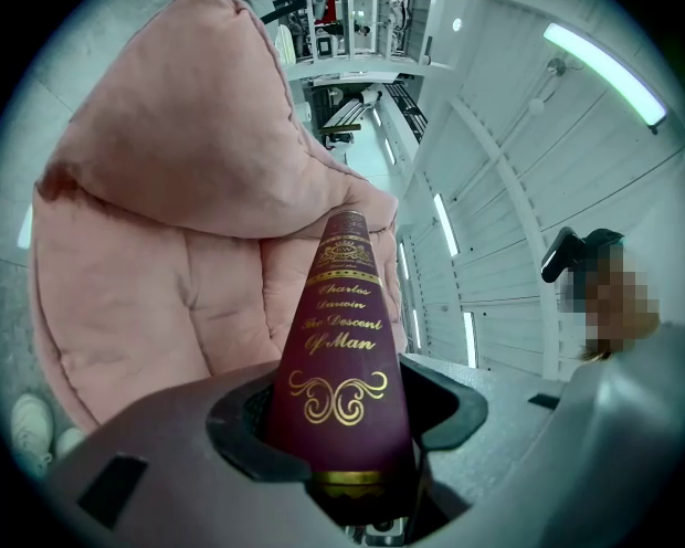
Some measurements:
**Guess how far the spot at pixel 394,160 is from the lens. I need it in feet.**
14.4ft

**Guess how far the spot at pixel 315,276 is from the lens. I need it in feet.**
0.3ft

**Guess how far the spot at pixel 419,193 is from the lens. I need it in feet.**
12.6ft

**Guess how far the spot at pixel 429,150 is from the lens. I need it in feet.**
9.7ft

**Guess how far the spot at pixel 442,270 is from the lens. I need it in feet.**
11.5ft

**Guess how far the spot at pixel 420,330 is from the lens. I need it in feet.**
14.8ft

